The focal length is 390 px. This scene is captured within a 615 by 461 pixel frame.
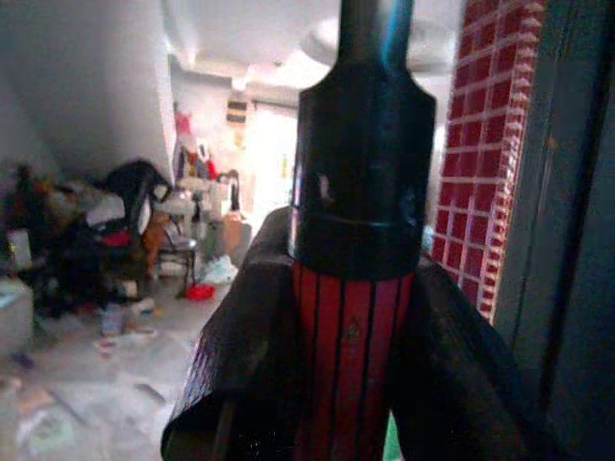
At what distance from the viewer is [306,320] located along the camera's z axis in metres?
0.064

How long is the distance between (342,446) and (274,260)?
0.035m

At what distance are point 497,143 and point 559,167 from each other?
0.310 ft

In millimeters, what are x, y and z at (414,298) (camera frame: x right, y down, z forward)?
(18, 12, 68)

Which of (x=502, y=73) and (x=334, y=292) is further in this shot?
(x=502, y=73)

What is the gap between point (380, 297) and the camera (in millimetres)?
60

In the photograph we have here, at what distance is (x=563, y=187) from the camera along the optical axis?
0.524 metres

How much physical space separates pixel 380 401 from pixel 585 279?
0.584 meters

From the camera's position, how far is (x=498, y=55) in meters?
0.612

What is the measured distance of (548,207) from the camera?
530mm

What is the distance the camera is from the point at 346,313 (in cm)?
6.1

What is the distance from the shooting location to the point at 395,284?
0.061m

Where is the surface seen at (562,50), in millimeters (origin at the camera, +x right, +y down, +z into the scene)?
(335, -240, 521)

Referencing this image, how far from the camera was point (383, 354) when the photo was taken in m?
0.064

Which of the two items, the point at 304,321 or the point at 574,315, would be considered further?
the point at 574,315

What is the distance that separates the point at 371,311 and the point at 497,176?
1.919 feet

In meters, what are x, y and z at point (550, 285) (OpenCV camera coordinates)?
(0.326, 0.075, 0.533)

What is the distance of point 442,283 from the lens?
0.069 meters

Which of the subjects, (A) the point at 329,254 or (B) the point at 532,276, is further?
(B) the point at 532,276

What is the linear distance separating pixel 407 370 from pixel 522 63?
63.8 centimetres
